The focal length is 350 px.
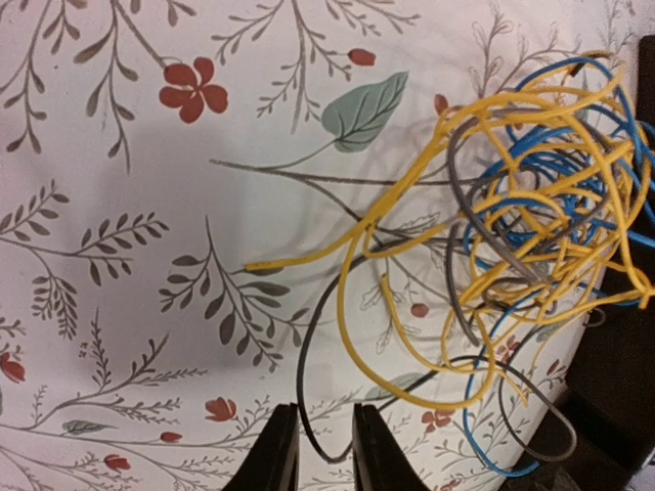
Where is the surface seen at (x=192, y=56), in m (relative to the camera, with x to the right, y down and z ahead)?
(-0.035, -0.050, 0.081)

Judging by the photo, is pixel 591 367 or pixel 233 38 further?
pixel 591 367

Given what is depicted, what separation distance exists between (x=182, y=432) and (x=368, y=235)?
0.323 ft

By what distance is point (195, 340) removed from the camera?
102mm

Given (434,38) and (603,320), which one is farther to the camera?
(603,320)

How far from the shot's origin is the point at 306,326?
11.1 cm

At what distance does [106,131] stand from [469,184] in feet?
0.38

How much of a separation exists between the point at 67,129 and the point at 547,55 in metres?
0.17

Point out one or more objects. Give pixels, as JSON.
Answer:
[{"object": "cables", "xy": [532, 205]}]

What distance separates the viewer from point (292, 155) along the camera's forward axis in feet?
0.31

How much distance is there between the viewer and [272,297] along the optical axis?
10.5 cm

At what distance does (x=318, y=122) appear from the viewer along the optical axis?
9.5cm

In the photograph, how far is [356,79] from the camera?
9.5cm

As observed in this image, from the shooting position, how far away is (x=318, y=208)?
10.2cm

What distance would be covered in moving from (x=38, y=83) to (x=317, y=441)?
160 millimetres

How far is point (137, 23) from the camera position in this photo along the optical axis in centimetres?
7.3

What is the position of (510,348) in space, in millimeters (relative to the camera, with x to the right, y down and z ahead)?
(88, 51, 145)

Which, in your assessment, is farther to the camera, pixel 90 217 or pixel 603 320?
pixel 603 320
